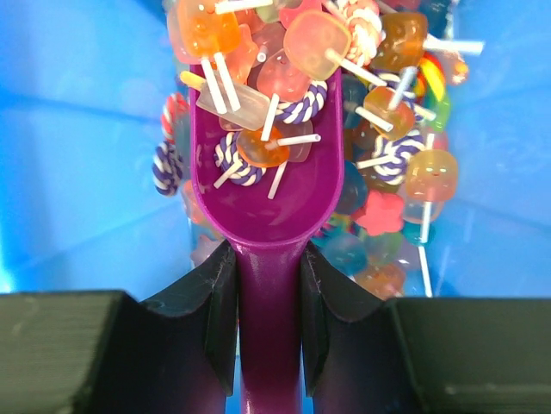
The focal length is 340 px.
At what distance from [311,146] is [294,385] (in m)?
0.093

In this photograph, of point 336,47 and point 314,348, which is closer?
point 314,348

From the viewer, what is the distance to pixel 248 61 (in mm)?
125

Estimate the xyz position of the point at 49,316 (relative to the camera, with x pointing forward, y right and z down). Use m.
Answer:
(0.033, -0.022, 0.011)

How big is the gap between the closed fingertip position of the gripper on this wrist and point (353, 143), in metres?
0.060

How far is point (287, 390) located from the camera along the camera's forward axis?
125 mm

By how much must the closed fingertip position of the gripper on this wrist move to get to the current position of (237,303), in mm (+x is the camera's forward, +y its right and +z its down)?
(-28, -11, 17)

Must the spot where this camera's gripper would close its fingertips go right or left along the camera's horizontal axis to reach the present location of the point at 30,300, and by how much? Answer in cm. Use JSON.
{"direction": "left", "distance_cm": 2.3}

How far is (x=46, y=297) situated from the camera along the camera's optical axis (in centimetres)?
3.5

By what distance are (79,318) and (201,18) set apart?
0.110m

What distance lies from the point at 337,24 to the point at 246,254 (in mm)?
86

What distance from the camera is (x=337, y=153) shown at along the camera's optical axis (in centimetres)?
12.4

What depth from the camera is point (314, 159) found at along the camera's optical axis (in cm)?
13.7

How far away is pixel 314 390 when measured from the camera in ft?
0.292

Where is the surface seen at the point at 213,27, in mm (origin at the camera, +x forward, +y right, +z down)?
(115, -22, -62)

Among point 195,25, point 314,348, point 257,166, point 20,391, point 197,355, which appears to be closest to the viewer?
point 20,391

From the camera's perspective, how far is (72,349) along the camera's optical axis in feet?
0.103

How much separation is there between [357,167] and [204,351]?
0.113 metres

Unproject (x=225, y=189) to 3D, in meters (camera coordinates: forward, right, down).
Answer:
(0.135, -0.020, -0.007)

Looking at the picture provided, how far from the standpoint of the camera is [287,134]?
0.441ft

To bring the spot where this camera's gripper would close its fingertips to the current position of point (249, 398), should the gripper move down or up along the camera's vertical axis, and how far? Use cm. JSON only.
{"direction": "down", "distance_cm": 5.4}

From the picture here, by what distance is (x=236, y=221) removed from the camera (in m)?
0.125

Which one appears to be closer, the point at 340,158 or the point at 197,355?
the point at 197,355

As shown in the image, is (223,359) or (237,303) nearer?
(223,359)

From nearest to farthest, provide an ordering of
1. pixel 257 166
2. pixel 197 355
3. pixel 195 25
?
pixel 197 355, pixel 195 25, pixel 257 166

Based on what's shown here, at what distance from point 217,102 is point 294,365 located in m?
0.100

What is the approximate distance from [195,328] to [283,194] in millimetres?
83
